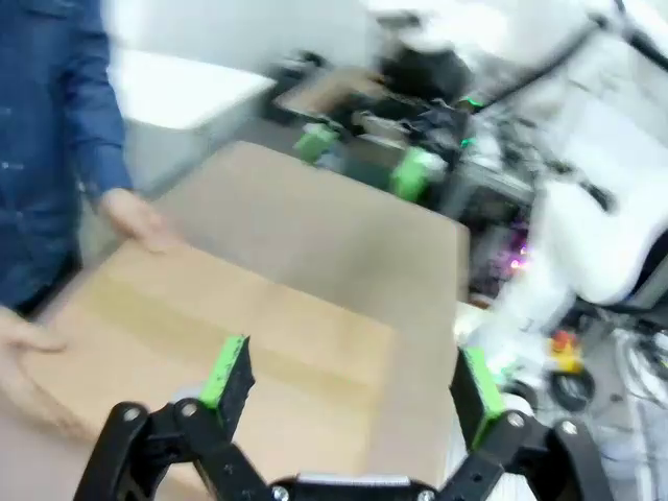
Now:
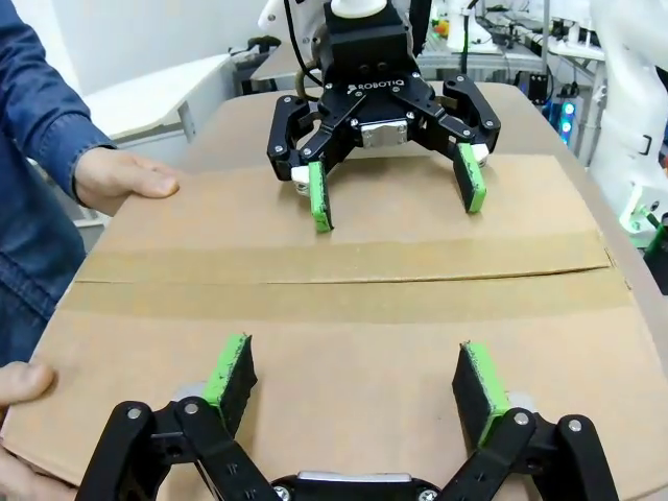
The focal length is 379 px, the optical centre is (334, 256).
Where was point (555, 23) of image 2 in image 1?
[561, 162]
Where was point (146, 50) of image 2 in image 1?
[202, 24]
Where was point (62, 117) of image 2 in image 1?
[106, 145]
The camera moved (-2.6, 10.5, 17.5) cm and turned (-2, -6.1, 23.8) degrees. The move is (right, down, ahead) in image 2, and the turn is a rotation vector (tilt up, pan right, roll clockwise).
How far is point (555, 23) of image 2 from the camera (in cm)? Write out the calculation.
Same point in image 1: (561, 162)
Lens distortion: too large to triangulate
Depth ≈ 131.4 cm
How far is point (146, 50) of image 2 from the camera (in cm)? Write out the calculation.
Same point in image 1: (202, 24)
Lens distortion: too large to triangulate
Depth ≈ 164.8 cm
